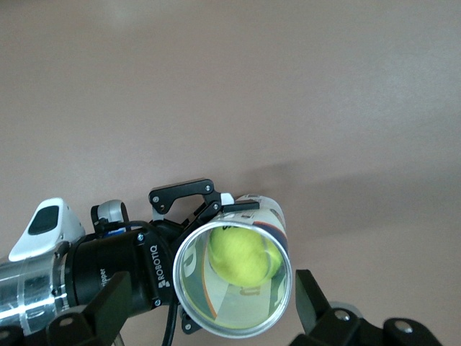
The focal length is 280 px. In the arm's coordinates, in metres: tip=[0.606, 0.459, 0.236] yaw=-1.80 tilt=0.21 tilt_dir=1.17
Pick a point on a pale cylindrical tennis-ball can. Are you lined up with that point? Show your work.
Pale cylindrical tennis-ball can: pixel (234, 310)
Spot straight below the gripper: (236, 238)
Offset right in the picture ≈ 0.000 m
Offset up in the picture ≈ -0.057 m
Picture right, in the arm's axes = (cos(yaw), sin(yaw)) = (cos(-1.80), sin(-1.80)) = (-0.227, -0.974)
Picture up, in the arm's axes = (-sin(yaw), cos(yaw)) = (0.974, -0.227)
Move = offset right × picture right + offset up × picture up = 0.000 × (-0.227, -0.974) + (-0.057) × (0.974, -0.227) = (-0.056, 0.013) m
New position = tip + move = (0.606, 0.459) + (-0.056, 0.013) = (0.550, 0.472) m
Length of the move = √((-0.056)² + 0.013²) = 0.057 m
Lined up (within 0.02 m)? 0.057 ≥ 0.02, so no
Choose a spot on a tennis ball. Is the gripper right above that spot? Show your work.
Tennis ball: pixel (243, 257)
Spot straight below the gripper: (236, 238)
Offset right in the picture ≈ 0.006 m
Offset up in the picture ≈ -0.016 m
Picture right, in the arm's axes = (cos(yaw), sin(yaw)) = (cos(-1.80), sin(-1.80)) = (-0.227, -0.974)
Picture up, in the arm's axes = (-sin(yaw), cos(yaw)) = (0.974, -0.227)
Move = offset right × picture right + offset up × picture up = 0.006 × (-0.227, -0.974) + (-0.016) × (0.974, -0.227) = (-0.017, -0.002) m
New position = tip + move = (0.606, 0.459) + (-0.017, -0.002) = (0.589, 0.457) m
Length of the move = √((-0.017)² + (-0.002)²) = 0.017 m
Lined up (within 0.02 m)? 0.017 < 0.02, so yes
